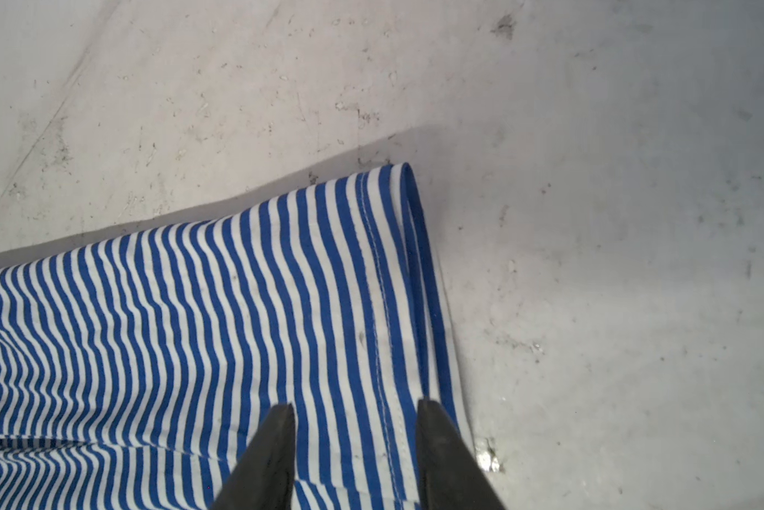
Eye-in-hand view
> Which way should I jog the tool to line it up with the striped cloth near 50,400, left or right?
Left.
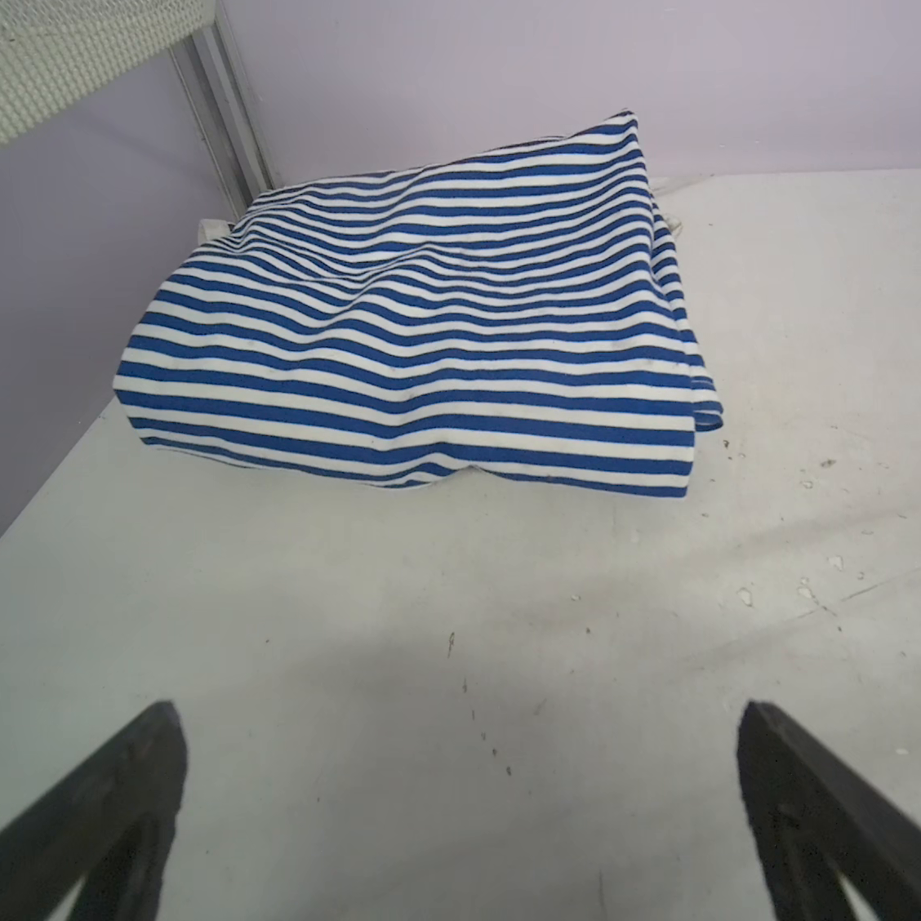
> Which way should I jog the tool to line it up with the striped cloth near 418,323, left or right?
Left.
